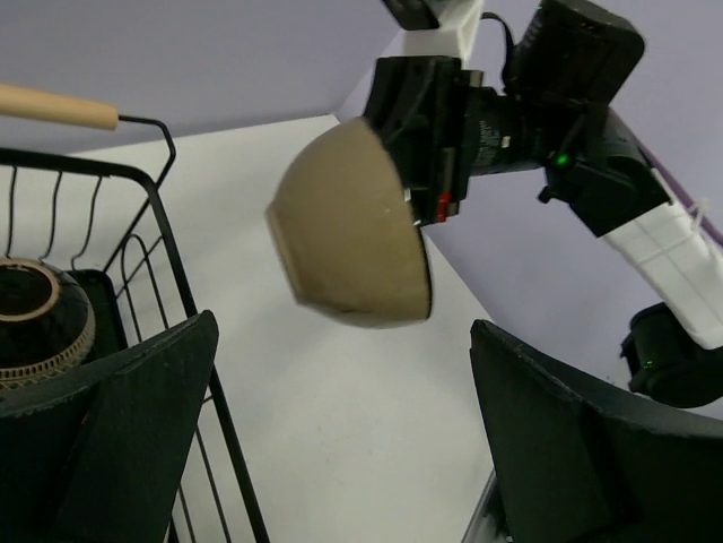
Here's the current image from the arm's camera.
Which is closer: the spot at (165, 379), the spot at (611, 205)? Answer: spot at (165, 379)
Please compare the spot at (142, 255) and the spot at (694, 154) and say which is nearer to the camera. Answer: spot at (142, 255)
So how far away from us is the spot at (532, 395) in this picture (mm)? Answer: 98
Between the spot at (313, 184) and the spot at (557, 438), which is further from where the shot was taken? Answer: spot at (313, 184)
